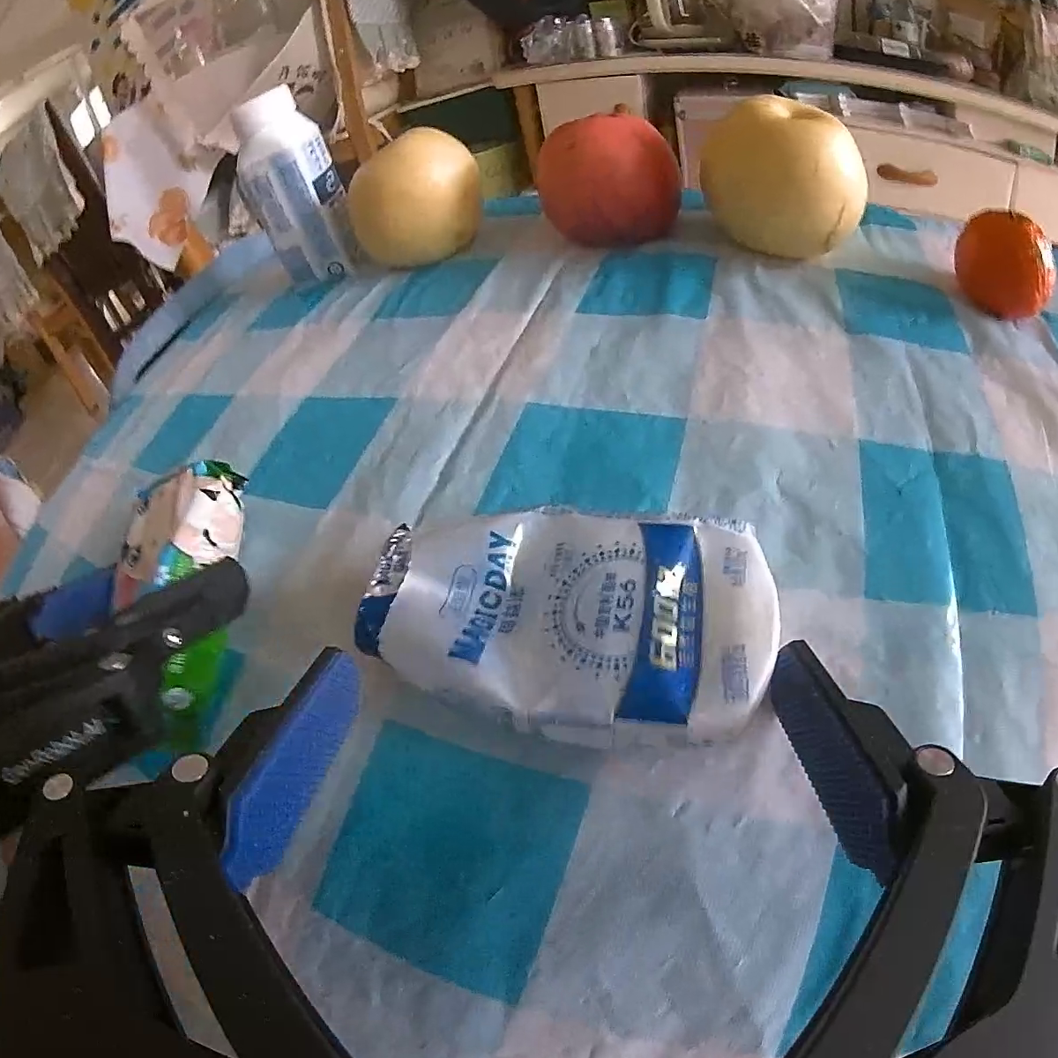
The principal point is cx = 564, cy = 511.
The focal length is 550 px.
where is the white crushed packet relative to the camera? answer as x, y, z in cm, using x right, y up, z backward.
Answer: (0.1, -2.4, -10.7)
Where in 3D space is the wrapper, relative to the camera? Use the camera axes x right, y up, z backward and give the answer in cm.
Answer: (-11.9, -0.8, -14.1)
